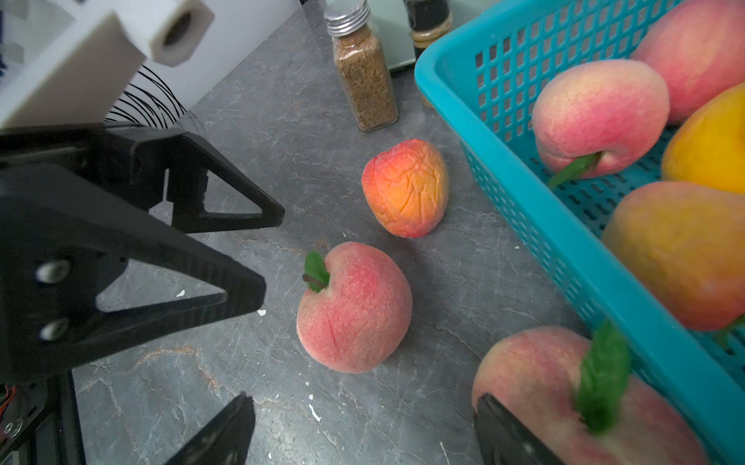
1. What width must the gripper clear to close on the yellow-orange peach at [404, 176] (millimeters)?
63 mm
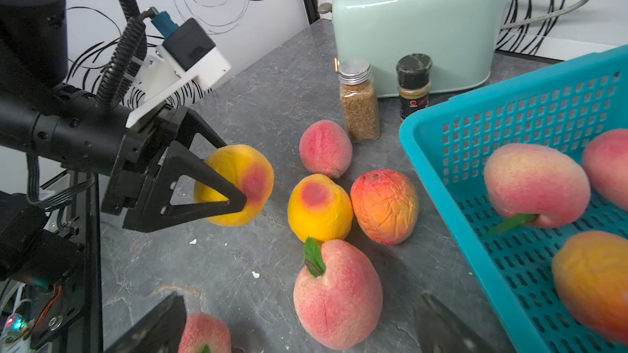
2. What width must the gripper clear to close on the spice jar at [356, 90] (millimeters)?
47 mm
